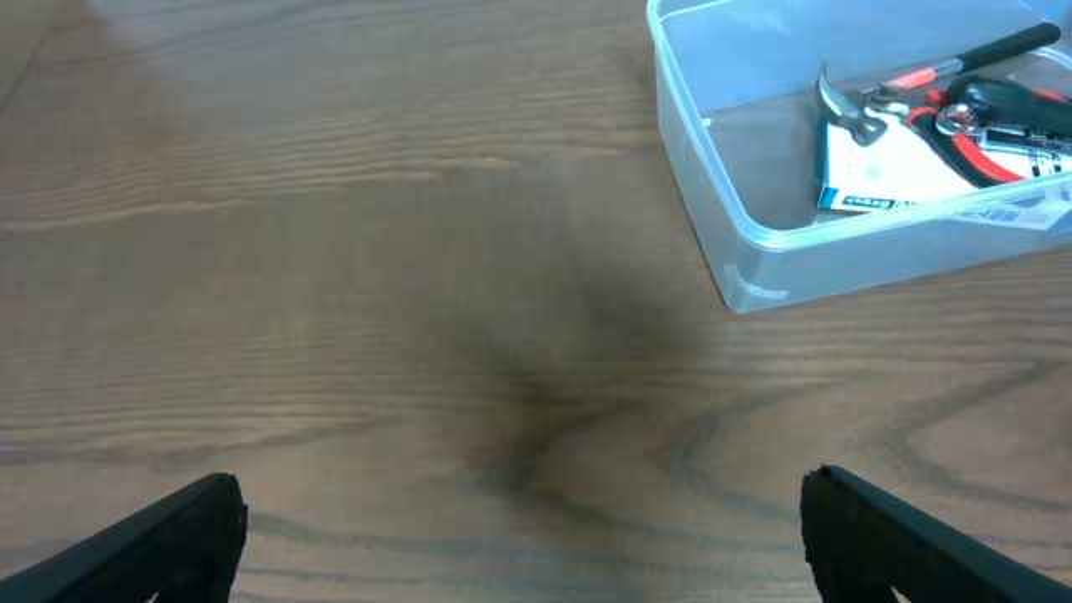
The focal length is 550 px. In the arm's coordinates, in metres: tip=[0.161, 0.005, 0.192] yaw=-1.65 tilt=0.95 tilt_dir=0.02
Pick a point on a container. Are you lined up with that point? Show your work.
Container: at (742, 49)
Spot straight below the gripper: (592, 556)
Error right in the picture ≈ 0.111 m
Error up in the picture ≈ 0.297 m
Picture right, in the arm's axes = (cos(yaw), sin(yaw)) = (cos(-1.65), sin(-1.65)) = (-0.079, -0.997)
Picture up, in the arm's axes = (-sin(yaw), cos(yaw)) = (0.997, -0.079)
Move = error right × picture right + error up × picture up = 0.111 × (-0.079, -0.997) + 0.297 × (0.997, -0.079) = (0.287, -0.134) m
Goal = tip + move = (0.161, 0.005) + (0.287, -0.134) = (0.448, -0.129) m
Length of the move = √(0.287² + (-0.134)²) = 0.317 m
Lined up (within 0.02 m)? 0.317 ≥ 0.02, so no
